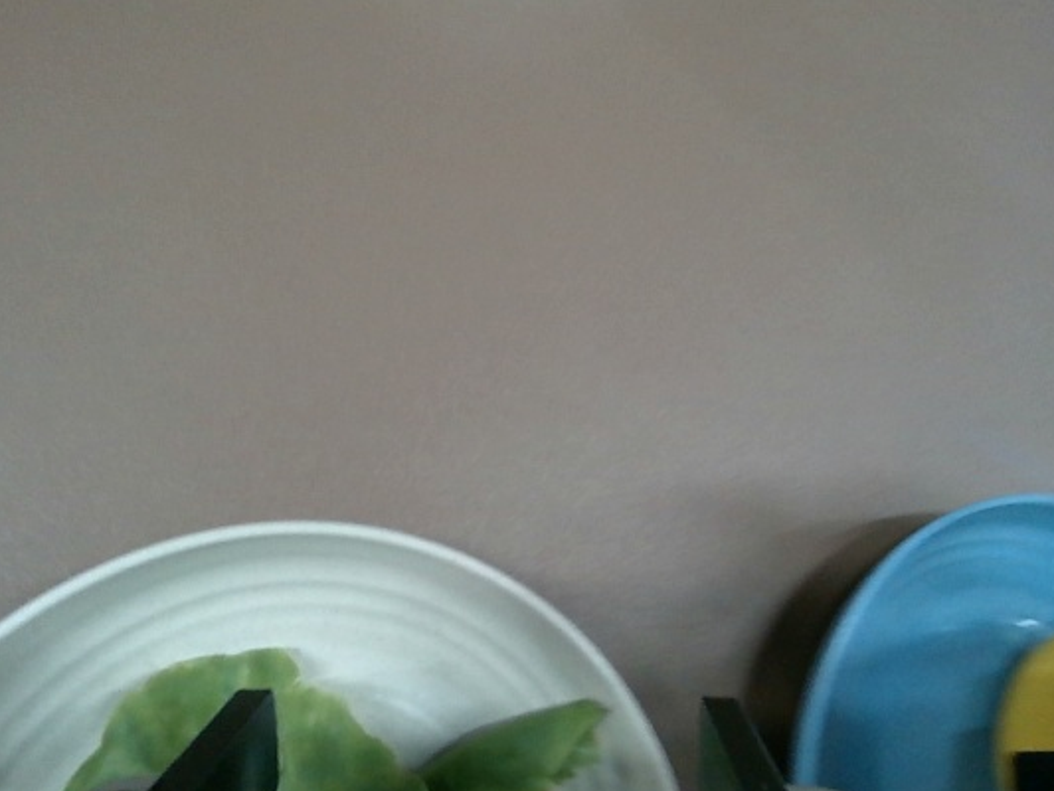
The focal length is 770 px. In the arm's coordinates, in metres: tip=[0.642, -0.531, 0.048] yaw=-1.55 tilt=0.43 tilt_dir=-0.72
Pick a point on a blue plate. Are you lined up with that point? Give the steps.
Blue plate: at (922, 647)
Spot straight below the gripper: (454, 717)
Gap right in the picture: about 0.157 m
Gap up in the picture: about 0.013 m
Picture right, in the arm's axes = (cos(yaw), sin(yaw)) = (cos(-1.55), sin(-1.55)) = (0.021, -1.000)
Picture up, in the arm's axes = (-sin(yaw), cos(yaw)) = (1.000, 0.021)
Move = gap right * picture right + gap up * picture up = 0.157 * (0.021, -1.000) + 0.013 * (1.000, 0.021) = (0.016, -0.157) m
Goal = tip + move = (0.642, -0.531) + (0.016, -0.157) = (0.658, -0.688) m
Distance to move = sqrt(0.016^2 + (-0.157)^2) = 0.158 m
Lined up (within 0.02 m)? 0.158 >= 0.02, so no
